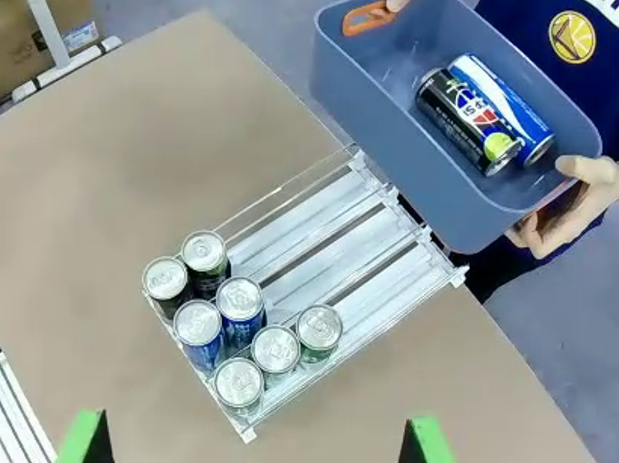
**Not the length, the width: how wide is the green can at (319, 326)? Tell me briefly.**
About 48mm, judging by the image.

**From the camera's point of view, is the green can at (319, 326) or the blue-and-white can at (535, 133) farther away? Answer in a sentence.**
That's the green can.

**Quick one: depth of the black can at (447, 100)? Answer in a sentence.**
It's roughly 495mm from the lens.

